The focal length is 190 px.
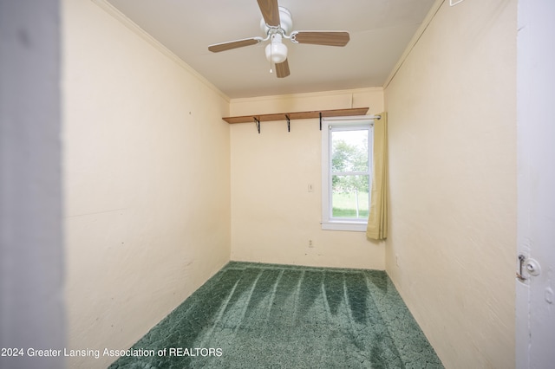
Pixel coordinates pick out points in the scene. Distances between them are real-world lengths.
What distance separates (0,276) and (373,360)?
2.11m

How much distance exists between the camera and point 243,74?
221 centimetres

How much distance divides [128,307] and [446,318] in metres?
2.18

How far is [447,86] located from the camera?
1185 mm

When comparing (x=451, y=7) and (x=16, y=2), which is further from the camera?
(x=451, y=7)

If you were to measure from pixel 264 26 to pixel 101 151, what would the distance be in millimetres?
1390

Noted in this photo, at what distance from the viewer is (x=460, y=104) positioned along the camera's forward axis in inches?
42.5

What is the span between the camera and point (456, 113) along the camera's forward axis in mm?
1108

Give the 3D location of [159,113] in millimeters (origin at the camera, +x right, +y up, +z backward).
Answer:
(-1045, 624, -1697)

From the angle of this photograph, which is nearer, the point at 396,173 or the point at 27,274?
the point at 27,274

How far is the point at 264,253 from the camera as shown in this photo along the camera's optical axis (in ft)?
9.43

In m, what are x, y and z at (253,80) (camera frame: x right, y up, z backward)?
(-0.29, 1.28, -2.35)

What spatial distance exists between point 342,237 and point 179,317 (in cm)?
207

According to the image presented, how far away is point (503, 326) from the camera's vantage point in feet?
2.73

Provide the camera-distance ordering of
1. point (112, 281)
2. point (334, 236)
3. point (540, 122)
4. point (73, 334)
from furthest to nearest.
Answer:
point (334, 236) > point (112, 281) > point (73, 334) > point (540, 122)

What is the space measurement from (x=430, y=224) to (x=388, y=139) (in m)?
1.29

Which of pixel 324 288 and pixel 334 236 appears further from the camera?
pixel 334 236

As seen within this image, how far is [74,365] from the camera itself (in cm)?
108

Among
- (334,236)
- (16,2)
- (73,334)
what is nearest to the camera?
(16,2)

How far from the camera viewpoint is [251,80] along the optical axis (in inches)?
93.5

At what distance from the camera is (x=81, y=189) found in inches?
45.2

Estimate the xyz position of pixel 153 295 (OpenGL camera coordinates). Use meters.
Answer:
(-1.04, -0.94, -1.62)

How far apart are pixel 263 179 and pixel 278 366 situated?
2.06 m
